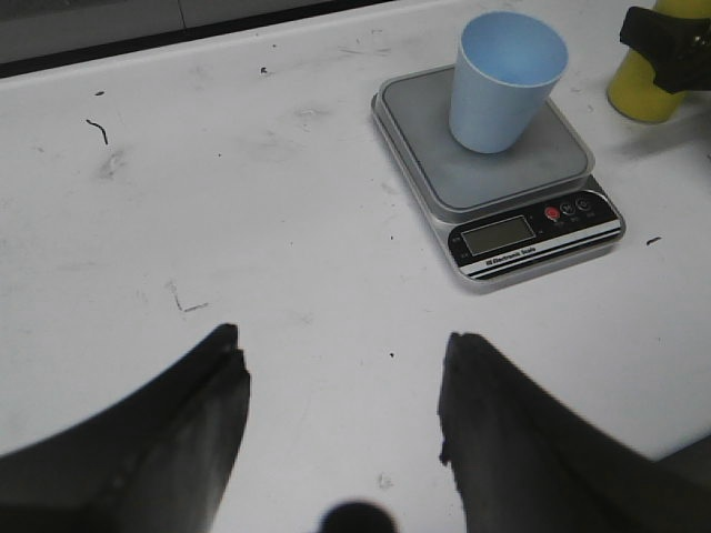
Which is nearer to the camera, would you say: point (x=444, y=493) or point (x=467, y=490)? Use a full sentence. Comparing how far point (x=444, y=493) and point (x=467, y=490) are from the camera, the nearer is point (x=467, y=490).
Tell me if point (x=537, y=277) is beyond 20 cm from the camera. yes
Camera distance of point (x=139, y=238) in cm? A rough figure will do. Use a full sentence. Relative to the camera, point (x=139, y=238) sits at a depth of 41 cm.
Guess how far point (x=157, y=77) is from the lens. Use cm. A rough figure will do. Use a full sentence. From the lens, point (x=157, y=77) is about 50 cm away.
